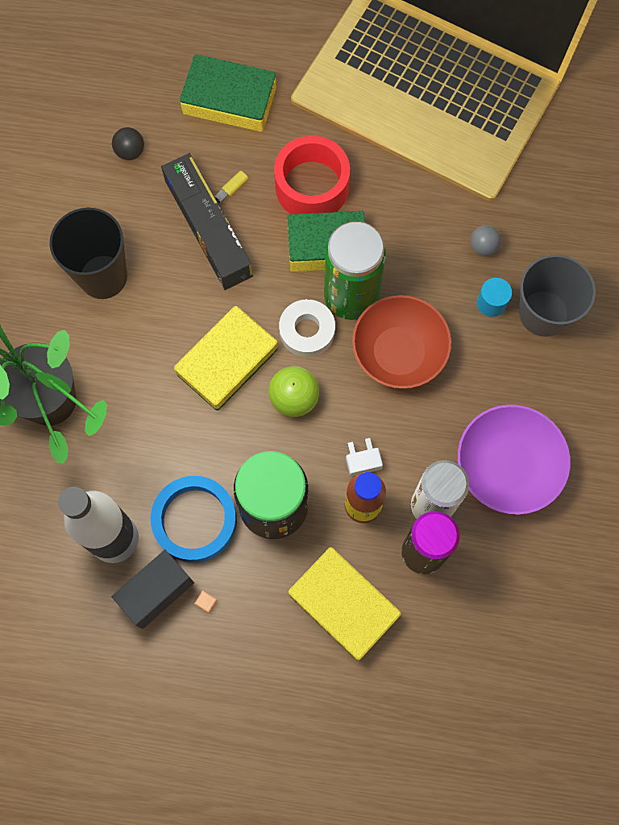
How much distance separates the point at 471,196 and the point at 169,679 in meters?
0.734

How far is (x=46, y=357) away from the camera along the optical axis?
1.250 metres

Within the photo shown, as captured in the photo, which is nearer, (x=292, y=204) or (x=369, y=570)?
(x=369, y=570)

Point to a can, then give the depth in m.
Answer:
(430, 542), 1.139 m

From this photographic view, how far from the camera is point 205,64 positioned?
1419 mm

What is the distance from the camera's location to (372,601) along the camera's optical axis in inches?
48.21

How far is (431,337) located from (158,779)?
0.625 m

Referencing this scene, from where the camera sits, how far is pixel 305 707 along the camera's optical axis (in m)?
1.220

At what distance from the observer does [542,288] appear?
135.5cm

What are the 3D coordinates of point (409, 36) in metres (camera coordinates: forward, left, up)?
(1.457, -0.139, 0.522)

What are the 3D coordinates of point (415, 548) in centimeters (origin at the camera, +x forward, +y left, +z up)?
(114.2, -11.5, -14.8)

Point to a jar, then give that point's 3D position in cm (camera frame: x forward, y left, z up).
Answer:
[272, 495], at (116.7, 4.2, -9.2)

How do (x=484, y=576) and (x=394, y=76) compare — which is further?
(x=394, y=76)

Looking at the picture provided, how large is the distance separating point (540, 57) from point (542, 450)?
546 mm

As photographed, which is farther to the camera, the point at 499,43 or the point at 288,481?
the point at 499,43

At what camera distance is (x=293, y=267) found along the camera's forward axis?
4.451ft

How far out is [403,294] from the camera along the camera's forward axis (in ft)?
4.474

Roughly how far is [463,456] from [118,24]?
0.780 meters

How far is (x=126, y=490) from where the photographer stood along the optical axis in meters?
1.292
